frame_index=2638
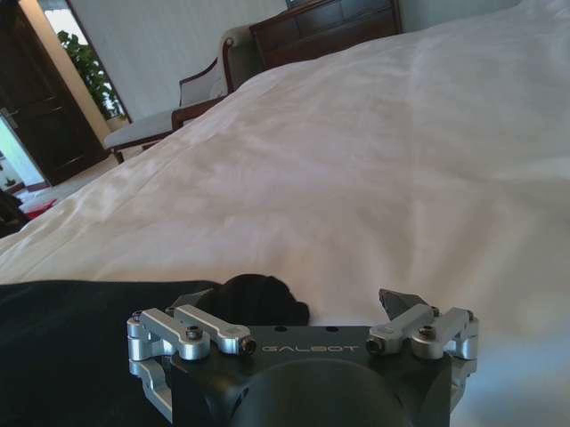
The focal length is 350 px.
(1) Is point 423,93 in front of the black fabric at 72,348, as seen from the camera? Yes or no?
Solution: no
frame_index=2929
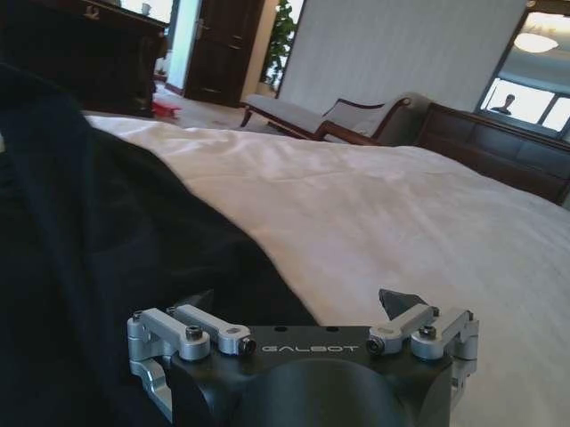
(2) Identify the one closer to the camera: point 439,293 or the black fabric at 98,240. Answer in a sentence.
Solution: Looking at point 439,293 and the black fabric at 98,240, what sits nearer the lens is the black fabric at 98,240.
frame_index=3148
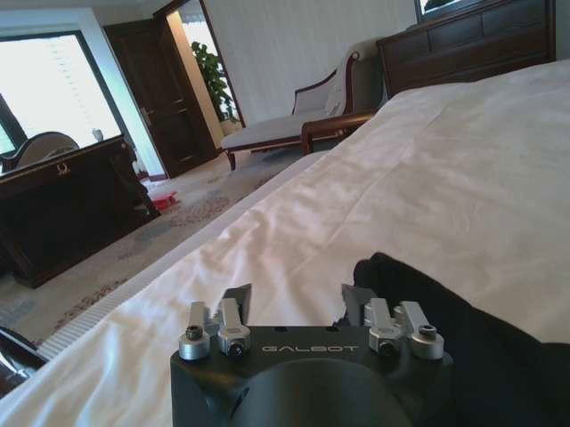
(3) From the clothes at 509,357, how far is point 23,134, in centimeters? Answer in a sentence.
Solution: The distance from the clothes at 509,357 to point 23,134 is 468.9 centimetres.
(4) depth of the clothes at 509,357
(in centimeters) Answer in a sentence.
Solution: The camera is separated from the clothes at 509,357 by 25.3 centimetres.
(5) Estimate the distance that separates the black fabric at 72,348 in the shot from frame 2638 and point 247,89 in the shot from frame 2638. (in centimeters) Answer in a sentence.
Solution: The black fabric at 72,348 in the shot from frame 2638 and point 247,89 in the shot from frame 2638 are 113.1 centimetres apart.
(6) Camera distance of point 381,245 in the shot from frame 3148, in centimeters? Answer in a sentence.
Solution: Point 381,245 in the shot from frame 3148 has a depth from the camera of 46.2 centimetres.
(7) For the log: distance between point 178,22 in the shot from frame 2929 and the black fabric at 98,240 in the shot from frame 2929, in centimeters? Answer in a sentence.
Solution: The real-world distance between point 178,22 in the shot from frame 2929 and the black fabric at 98,240 in the shot from frame 2929 is approximately 493.6 centimetres.
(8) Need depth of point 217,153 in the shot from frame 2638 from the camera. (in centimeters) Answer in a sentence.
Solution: The z-distance from the camera to point 217,153 in the shot from frame 2638 is 57.8 centimetres.
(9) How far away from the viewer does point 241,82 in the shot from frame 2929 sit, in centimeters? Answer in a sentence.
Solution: The image puts point 241,82 in the shot from frame 2929 at a depth of 495.9 centimetres.
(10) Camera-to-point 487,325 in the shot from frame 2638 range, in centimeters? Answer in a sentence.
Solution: Along the camera's viewing axis, point 487,325 in the shot from frame 2638 is 17.2 centimetres out.
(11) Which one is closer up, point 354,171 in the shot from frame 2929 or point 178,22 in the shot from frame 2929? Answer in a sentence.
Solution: Of point 178,22 in the shot from frame 2929 and point 354,171 in the shot from frame 2929, the one nearer the lens is point 354,171 in the shot from frame 2929.
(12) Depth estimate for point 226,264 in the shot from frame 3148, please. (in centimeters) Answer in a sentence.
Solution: Point 226,264 in the shot from frame 3148 is at a depth of 55.4 centimetres.
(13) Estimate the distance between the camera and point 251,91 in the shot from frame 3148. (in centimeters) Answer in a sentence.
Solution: The image puts point 251,91 in the shot from frame 3148 at a depth of 429.2 centimetres.
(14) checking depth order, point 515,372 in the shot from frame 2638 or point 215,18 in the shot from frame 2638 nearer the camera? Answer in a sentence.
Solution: Point 515,372 in the shot from frame 2638 and point 215,18 in the shot from frame 2638 differ in depth, and the closer of them is point 515,372 in the shot from frame 2638.
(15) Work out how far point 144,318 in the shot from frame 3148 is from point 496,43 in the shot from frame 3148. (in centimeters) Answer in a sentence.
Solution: The estimated distance from point 496,43 in the shot from frame 3148 to point 144,318 in the shot from frame 3148 is 287.3 centimetres.
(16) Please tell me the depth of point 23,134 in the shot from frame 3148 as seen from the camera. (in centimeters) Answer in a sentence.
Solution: The camera is separated from point 23,134 in the shot from frame 3148 by 375.3 centimetres.
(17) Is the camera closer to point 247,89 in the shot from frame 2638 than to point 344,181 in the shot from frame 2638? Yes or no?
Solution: no
